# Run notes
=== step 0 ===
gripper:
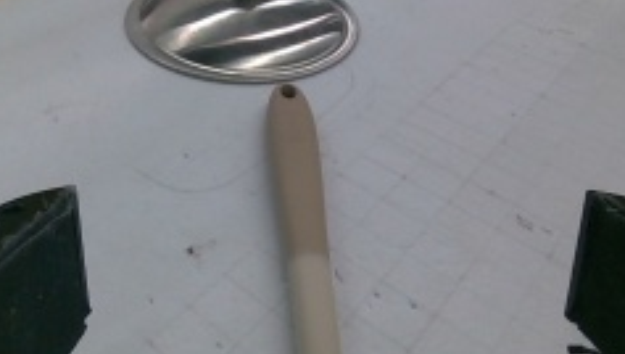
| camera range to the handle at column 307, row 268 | 21 centimeters |
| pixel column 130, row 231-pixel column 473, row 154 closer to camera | pixel column 130, row 231 |
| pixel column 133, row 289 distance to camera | 21 centimeters |
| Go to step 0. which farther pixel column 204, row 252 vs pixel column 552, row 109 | pixel column 552, row 109 |
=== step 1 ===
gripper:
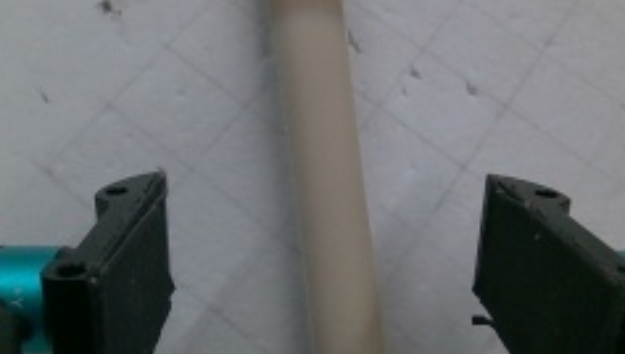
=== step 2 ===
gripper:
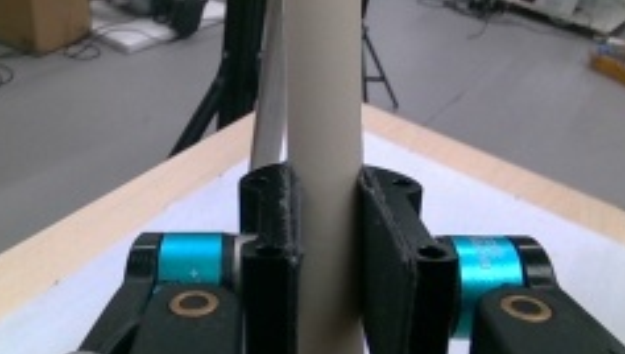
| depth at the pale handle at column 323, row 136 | 9 centimeters |
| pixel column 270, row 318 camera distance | 8 centimeters |
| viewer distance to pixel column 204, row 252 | 8 centimeters |
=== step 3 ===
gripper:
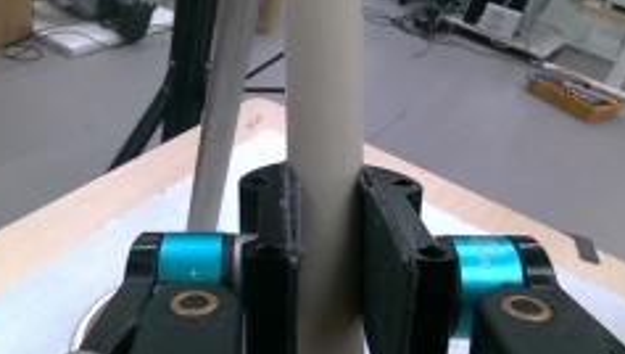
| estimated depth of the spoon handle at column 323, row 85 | 9 centimeters |
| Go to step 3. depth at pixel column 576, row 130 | 271 centimeters |
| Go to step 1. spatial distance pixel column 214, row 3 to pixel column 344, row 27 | 3 centimeters |
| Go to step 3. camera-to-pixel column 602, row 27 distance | 404 centimeters |
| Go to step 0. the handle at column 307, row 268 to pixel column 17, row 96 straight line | 19 centimeters |
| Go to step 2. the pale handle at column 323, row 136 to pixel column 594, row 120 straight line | 260 centimeters |
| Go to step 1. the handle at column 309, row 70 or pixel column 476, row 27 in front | the handle at column 309, row 70 |
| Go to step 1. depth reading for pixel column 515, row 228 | 9 centimeters |
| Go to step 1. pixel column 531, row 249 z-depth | 9 centimeters |
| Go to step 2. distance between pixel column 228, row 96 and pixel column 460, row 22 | 208 centimeters |
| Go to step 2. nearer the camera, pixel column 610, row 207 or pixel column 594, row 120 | pixel column 610, row 207 |
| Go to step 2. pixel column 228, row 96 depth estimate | 151 centimeters |
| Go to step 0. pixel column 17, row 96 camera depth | 29 centimeters |
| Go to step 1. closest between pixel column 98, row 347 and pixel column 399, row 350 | pixel column 98, row 347 |
